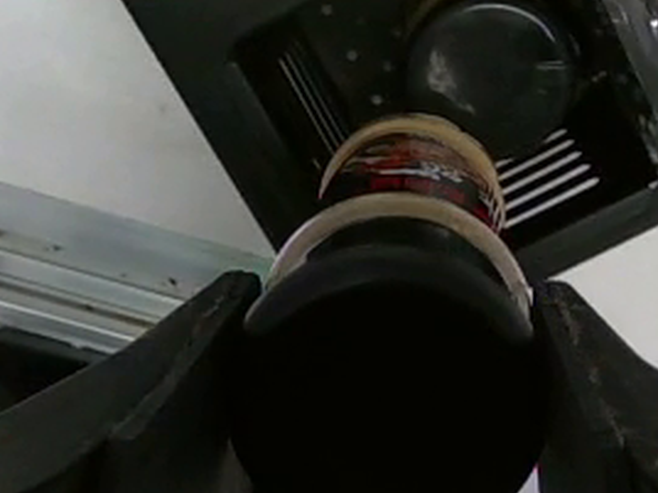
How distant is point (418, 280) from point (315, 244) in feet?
0.078

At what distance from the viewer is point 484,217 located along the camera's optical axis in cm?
17.1

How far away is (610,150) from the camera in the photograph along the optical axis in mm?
232

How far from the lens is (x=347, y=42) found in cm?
31.9

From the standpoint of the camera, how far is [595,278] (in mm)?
372

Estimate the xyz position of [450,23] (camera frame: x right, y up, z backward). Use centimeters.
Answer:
(2.7, 5.0, -21.2)

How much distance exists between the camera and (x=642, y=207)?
225mm

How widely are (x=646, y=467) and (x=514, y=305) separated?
0.051 m

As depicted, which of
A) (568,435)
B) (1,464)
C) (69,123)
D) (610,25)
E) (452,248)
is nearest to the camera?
(1,464)

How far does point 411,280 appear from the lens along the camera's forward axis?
0.394ft

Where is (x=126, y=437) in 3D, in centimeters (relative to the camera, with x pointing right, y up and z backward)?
(-1.8, -1.7, -8.8)

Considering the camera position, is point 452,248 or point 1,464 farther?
point 452,248

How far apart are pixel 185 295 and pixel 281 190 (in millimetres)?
173

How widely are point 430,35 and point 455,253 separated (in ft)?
0.321

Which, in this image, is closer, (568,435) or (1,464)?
(1,464)

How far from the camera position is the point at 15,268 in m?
0.396

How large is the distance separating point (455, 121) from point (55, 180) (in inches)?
8.07

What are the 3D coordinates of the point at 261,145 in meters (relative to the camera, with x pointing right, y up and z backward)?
(-0.015, 0.024, -0.228)

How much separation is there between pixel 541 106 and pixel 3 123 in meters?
0.228

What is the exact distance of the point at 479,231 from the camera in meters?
0.147

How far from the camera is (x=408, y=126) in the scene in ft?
0.658

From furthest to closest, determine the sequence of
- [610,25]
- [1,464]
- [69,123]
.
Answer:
[69,123] → [610,25] → [1,464]

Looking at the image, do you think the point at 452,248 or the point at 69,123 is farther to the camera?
the point at 69,123
